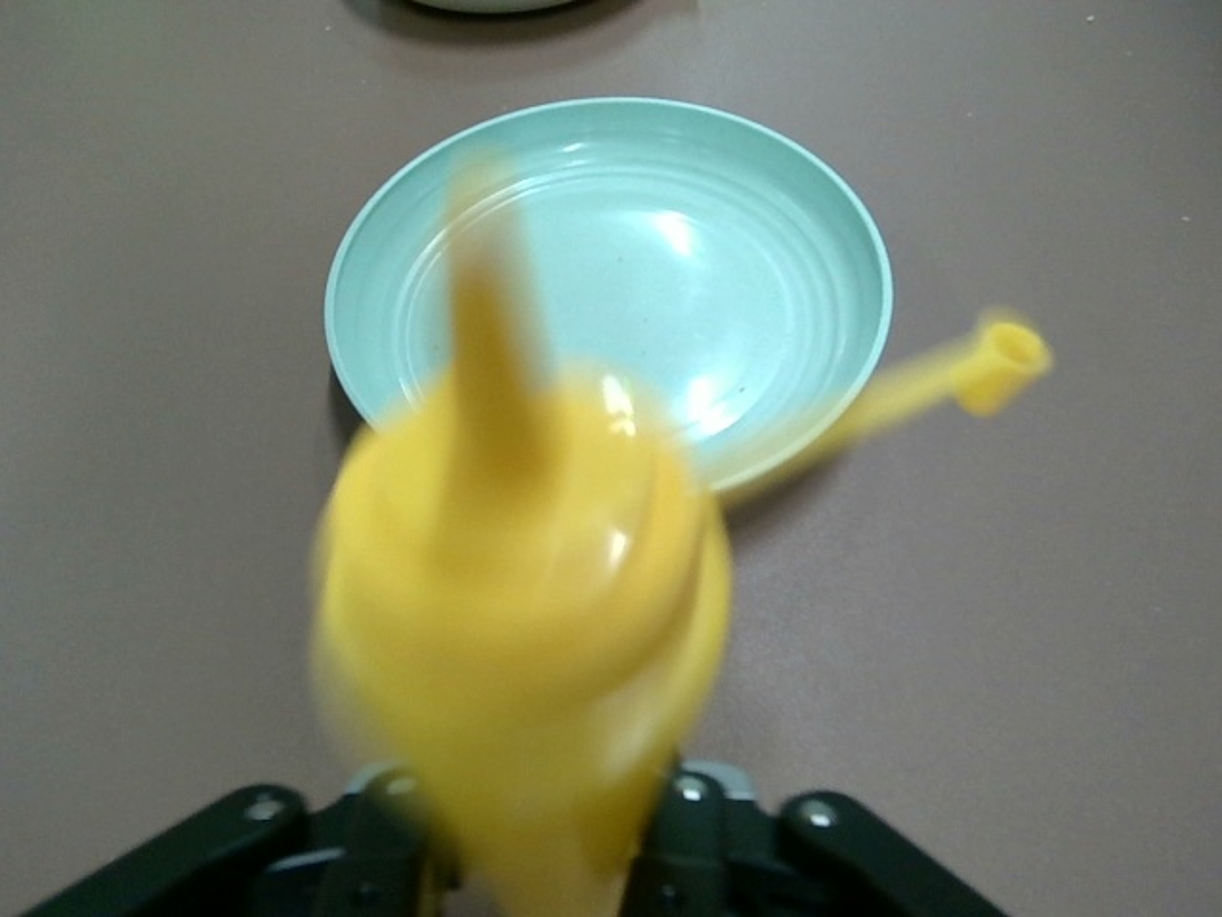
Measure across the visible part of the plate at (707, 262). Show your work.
True span ≈ 19.6 cm
Edges: (347, 230), (886, 330)
Span in the image = √((886 - 347)² + (330 - 230)²) = 548 px
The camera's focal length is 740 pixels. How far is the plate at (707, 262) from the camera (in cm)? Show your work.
Depth = focal length · true span / span in the image = 740 · 19.6 / 548 = 26.5 cm
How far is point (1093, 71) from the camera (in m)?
0.36
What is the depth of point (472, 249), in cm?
29.6
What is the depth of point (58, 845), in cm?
19.5
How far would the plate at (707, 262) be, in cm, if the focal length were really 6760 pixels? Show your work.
Depth = focal length · true span / span in the image = 6760 · 19.6 / 548 = 241.8 cm
